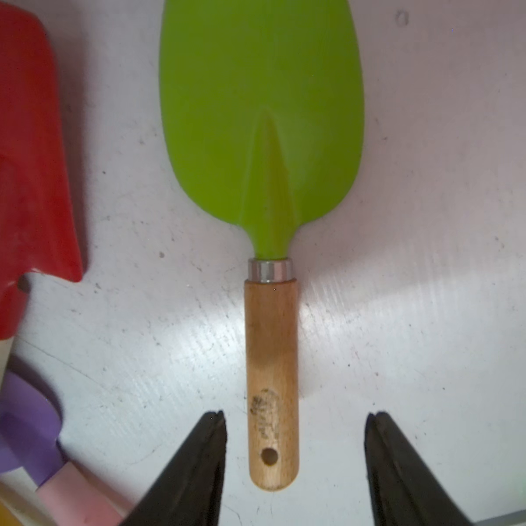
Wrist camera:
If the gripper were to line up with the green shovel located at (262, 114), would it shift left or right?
left
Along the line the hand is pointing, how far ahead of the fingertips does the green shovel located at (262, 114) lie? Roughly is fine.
0.05 meters
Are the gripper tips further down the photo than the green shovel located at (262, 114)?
yes
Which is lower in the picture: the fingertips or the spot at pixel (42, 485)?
the spot at pixel (42, 485)
